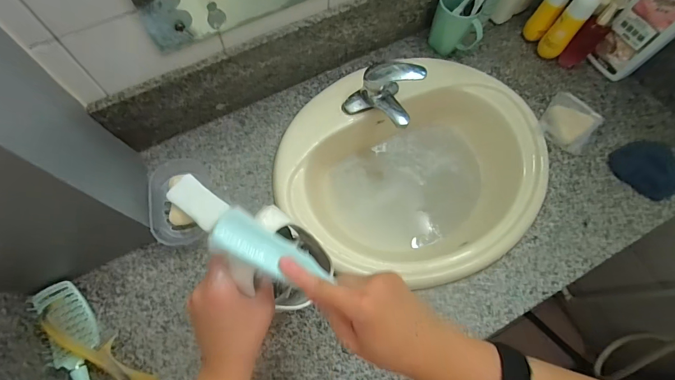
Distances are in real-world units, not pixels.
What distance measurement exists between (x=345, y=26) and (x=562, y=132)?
0.46 meters

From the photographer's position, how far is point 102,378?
53.9cm

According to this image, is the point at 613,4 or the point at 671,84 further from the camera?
the point at 671,84

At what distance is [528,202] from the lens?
0.66 metres

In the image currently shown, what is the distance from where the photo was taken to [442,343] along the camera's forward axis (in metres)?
0.33

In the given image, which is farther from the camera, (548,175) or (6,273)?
(548,175)

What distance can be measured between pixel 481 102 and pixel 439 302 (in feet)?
1.35

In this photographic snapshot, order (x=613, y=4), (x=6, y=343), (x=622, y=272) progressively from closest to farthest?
1. (x=6, y=343)
2. (x=613, y=4)
3. (x=622, y=272)

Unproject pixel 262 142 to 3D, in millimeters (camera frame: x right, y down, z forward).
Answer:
(-150, -95, 699)

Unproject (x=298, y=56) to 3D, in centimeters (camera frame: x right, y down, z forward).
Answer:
(-7.6, -25.5, 68.1)

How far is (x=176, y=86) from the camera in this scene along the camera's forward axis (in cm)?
58.8

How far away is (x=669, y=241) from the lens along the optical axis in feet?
3.04

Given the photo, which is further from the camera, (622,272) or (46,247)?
(622,272)

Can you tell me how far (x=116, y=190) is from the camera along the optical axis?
1.664 ft

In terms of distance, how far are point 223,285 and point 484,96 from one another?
2.117 ft

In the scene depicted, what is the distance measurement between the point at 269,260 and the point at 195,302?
0.271 ft

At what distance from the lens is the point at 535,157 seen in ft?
2.28

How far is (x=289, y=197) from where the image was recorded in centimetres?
64.9

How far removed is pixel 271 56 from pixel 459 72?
1.301 feet

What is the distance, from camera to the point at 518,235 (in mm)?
642

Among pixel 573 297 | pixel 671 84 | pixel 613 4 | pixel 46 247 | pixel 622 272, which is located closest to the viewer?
pixel 46 247

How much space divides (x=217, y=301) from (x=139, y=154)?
0.45 metres

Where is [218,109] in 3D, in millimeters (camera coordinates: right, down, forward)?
(-233, -157, 686)
